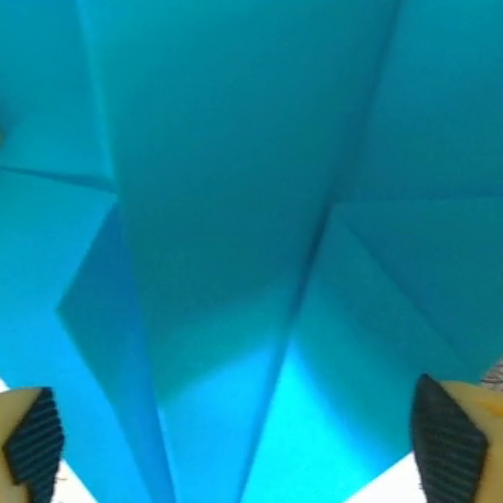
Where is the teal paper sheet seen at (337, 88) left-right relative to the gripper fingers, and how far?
1.6 cm right.

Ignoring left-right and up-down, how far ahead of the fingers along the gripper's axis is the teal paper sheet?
~2.6 cm.

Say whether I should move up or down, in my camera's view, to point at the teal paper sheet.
Up.

